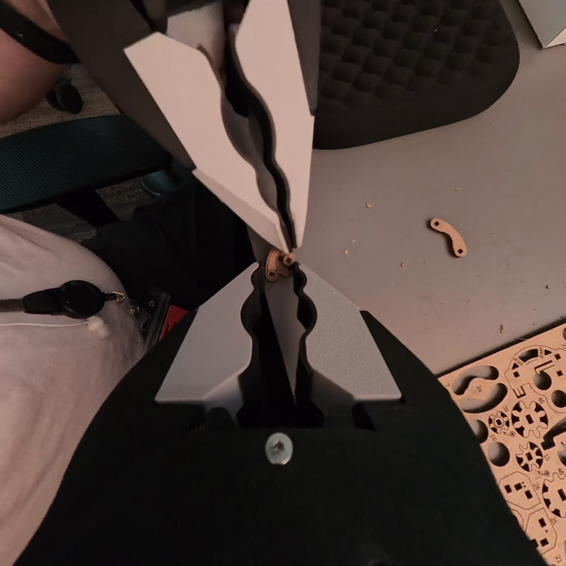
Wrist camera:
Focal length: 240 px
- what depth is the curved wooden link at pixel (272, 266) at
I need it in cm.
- ~15.0 cm.
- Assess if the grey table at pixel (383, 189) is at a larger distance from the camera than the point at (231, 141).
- Yes.
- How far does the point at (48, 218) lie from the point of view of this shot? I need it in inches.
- ~35.7 in.
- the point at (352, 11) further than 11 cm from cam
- Yes.
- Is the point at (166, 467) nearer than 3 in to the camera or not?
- Yes.
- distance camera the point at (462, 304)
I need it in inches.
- ~6.1 in.
